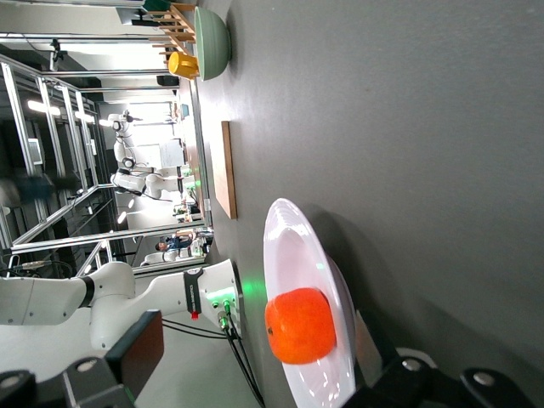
Of the surface at (314, 224) and the orange at (299, 325), nearest the camera position is the orange at (299, 325).
The surface at (333, 216) is more remote from the camera than the surface at (350, 329) by 2.7 inches.
The segment joining the surface at (389, 317) and the surface at (314, 224) has a length of 5.1 inches.
The surface at (181, 331) is at a depth of 40.2 inches.
The estimated depth of the surface at (427, 287) from the camera is 7.0 inches.
Looking at the surface at (389, 317) and the surface at (317, 162), the one further back is the surface at (317, 162).
